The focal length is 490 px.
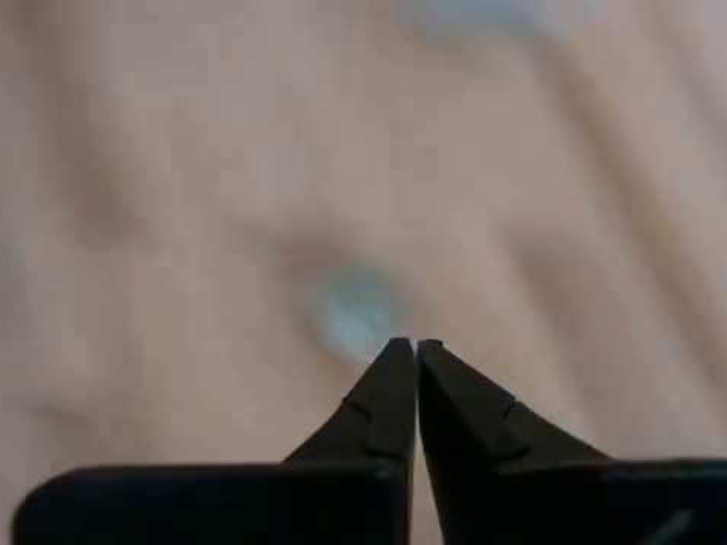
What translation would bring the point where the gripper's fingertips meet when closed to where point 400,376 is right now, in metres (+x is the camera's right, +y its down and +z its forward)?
(-0.005, -0.001, -0.025)

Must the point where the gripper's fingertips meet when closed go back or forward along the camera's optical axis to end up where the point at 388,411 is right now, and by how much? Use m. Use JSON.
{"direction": "back", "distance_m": 0.038}

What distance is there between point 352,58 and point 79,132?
122 millimetres

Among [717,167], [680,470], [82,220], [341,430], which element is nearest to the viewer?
[680,470]

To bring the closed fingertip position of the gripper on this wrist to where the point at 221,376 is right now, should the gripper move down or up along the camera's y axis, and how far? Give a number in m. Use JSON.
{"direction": "down", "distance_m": 0.023}

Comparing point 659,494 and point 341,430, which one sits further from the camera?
point 341,430

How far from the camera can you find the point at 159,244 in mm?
206

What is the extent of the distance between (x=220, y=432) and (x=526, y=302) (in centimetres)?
13.3

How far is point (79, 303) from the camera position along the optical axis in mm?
209

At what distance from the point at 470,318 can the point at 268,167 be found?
0.333 feet

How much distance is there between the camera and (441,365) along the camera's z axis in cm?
8.9

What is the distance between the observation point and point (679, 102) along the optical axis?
0.603ft

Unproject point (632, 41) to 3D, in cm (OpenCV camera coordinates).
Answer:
(10.4, -8.9, 18.7)

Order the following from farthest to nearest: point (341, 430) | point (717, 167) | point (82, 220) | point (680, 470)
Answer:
point (82, 220)
point (717, 167)
point (341, 430)
point (680, 470)

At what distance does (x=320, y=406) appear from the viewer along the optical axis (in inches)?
7.68

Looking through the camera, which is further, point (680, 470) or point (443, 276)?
point (443, 276)

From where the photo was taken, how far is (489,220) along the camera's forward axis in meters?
0.190

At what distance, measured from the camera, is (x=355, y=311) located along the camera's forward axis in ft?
0.640

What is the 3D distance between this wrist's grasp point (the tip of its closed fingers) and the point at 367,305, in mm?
87

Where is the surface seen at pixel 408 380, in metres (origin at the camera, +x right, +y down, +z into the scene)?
(0.008, 0.018, 0.083)

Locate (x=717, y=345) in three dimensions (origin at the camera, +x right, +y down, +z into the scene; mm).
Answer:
(131, 27, 179)

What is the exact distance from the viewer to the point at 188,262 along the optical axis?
20.4 centimetres

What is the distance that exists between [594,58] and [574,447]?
0.581 ft

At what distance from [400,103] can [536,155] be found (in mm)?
57

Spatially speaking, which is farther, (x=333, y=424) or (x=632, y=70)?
(x=632, y=70)

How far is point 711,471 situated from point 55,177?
9.64 inches

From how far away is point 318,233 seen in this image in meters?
0.198
